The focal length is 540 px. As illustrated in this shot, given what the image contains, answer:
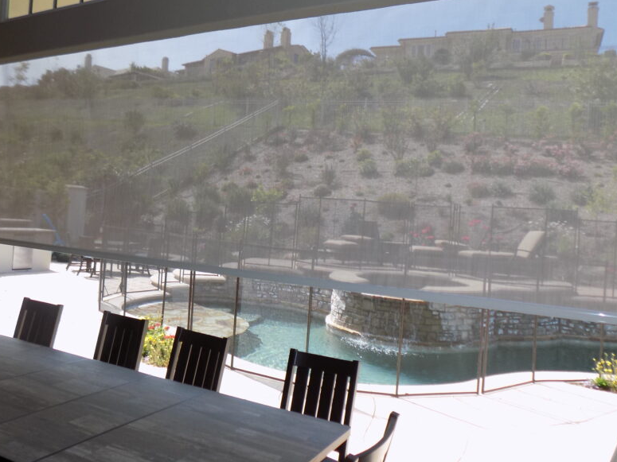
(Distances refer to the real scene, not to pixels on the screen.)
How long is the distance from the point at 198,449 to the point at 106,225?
9.23 ft

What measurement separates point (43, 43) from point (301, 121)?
2.68 metres

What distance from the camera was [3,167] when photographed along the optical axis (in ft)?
16.5

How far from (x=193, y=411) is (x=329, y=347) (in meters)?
8.27

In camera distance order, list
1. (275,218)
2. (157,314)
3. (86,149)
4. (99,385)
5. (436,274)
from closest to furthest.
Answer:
(99,385), (436,274), (275,218), (86,149), (157,314)

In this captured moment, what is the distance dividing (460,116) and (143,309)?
29.1 feet

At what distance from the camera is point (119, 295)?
10519 millimetres

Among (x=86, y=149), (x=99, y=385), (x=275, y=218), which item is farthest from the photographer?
(x=86, y=149)

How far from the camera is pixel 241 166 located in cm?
361

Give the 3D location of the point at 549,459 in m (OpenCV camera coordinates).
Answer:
(1.64, 1.56, 3.73)

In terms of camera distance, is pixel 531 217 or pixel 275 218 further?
pixel 275 218

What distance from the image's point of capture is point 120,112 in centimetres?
424

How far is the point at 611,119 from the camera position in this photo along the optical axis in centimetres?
255

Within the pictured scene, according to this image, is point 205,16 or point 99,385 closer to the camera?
point 99,385

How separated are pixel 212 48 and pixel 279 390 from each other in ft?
11.0

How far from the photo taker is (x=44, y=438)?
1.87 m

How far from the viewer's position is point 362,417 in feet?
14.6

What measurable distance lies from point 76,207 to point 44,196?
457 millimetres

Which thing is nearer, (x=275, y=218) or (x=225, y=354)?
(x=225, y=354)

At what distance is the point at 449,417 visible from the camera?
4625mm

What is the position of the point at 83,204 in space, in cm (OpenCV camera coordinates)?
(-184, -22, 443)

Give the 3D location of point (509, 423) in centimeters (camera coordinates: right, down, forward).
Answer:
(168, 161, 457)

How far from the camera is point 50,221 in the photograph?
4.65 metres
